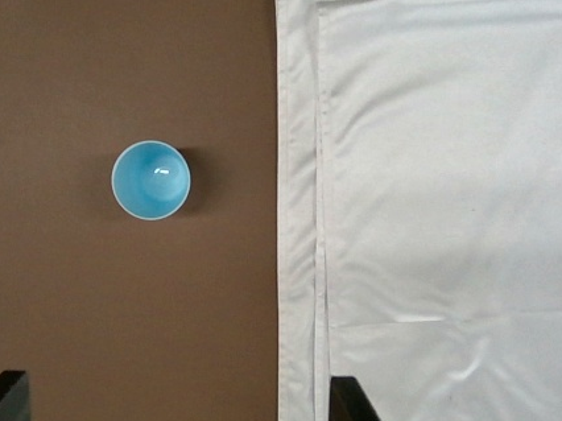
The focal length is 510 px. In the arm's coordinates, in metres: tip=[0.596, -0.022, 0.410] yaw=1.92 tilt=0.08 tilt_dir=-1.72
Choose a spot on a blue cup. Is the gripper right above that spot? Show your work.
Blue cup: at (151, 174)
Spot straight below the gripper: (229, 242)
Offset right in the image ≈ -0.085 m
Offset up in the image ≈ 0.078 m
Image right, in the arm's axes = (cos(yaw), sin(yaw)) = (cos(1.92), sin(1.92)) = (-0.342, 0.940)
Image up, in the arm's axes = (-sin(yaw), cos(yaw)) = (-0.940, -0.342)
Move = offset right · image right + offset up · image up = -0.085 · (-0.342, 0.940) + 0.078 · (-0.940, -0.342) = (-0.044, -0.107) m
New position = tip + move = (0.596, -0.022) + (-0.044, -0.107) = (0.552, -0.129) m
Distance to move = √((-0.044)² + (-0.107)²) = 0.116 m
Lined up (within 0.02 m)? 0.116 ≥ 0.02, so no
